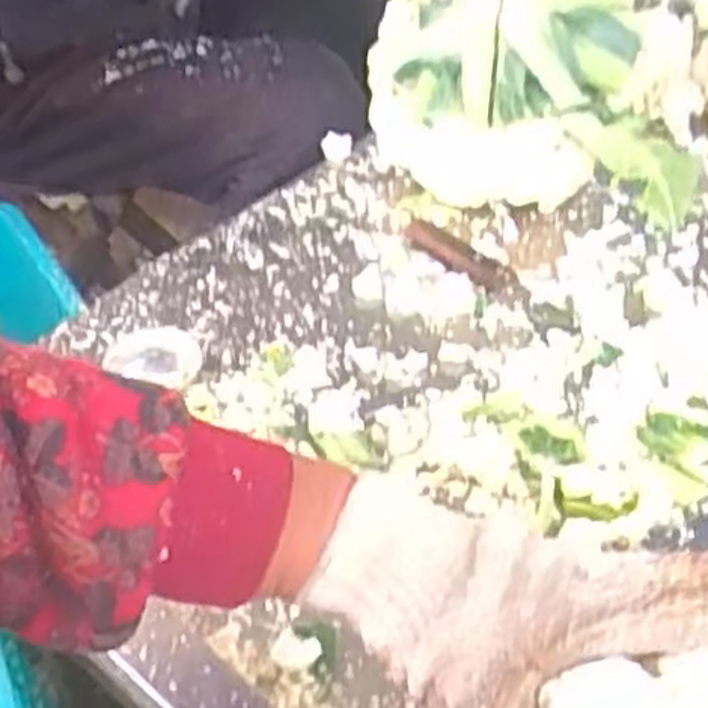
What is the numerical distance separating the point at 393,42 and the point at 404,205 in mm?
126

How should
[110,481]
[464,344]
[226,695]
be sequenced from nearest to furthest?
1. [110,481]
2. [226,695]
3. [464,344]

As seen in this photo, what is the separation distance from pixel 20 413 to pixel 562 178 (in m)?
0.551

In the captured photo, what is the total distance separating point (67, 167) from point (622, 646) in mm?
798

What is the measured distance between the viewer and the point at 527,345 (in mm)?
705

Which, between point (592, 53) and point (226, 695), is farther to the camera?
point (592, 53)

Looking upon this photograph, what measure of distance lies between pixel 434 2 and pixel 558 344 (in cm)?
28.8

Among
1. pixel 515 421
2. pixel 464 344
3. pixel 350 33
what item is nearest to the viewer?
pixel 515 421

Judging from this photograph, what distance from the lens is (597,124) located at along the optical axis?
0.745 metres

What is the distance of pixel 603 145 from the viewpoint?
761 millimetres

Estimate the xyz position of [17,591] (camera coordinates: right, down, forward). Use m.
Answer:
(-0.115, 0.081, 0.347)

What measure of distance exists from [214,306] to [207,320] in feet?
0.049

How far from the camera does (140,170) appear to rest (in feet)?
3.155

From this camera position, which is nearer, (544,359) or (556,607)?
(556,607)

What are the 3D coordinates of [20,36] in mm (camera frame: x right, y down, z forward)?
(-311, -296, 962)

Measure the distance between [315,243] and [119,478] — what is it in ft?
1.551

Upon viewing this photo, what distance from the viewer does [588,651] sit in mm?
364

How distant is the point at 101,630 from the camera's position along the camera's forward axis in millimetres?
362

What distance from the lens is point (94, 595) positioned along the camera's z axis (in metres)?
0.351

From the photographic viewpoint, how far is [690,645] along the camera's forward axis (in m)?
0.360

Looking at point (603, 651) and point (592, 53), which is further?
point (592, 53)

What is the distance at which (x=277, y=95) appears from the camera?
910 millimetres

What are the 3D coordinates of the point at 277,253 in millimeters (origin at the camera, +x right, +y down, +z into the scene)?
(-59, -77, 791)
